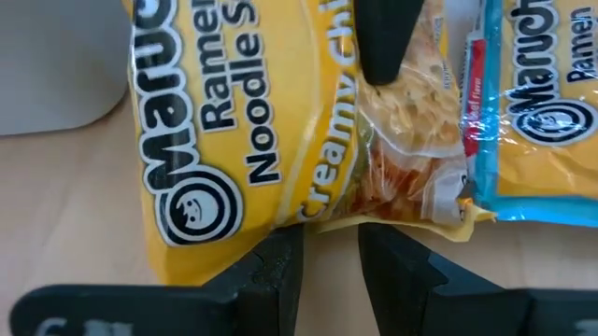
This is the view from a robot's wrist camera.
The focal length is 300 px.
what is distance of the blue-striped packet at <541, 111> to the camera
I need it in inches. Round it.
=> Roughly 4 inches
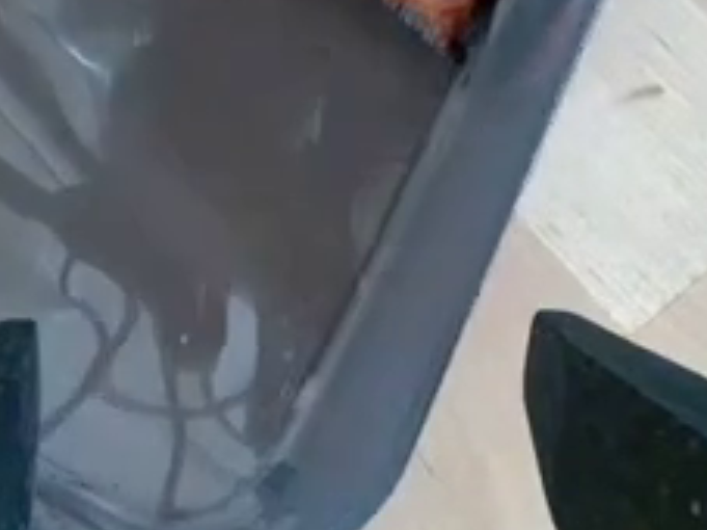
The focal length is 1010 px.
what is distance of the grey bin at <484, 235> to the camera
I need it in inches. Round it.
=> Roughly 8 inches
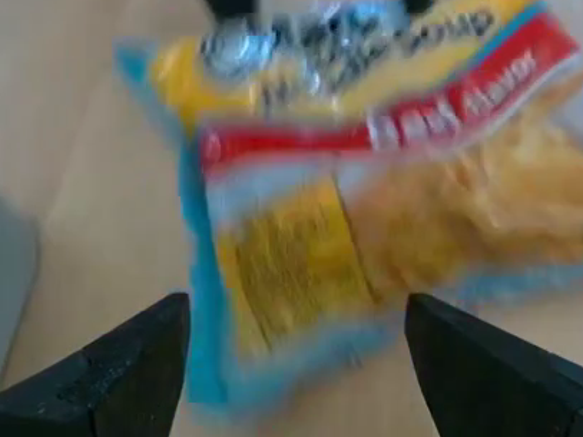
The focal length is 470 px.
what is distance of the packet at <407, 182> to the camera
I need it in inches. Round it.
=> Roughly 5 inches
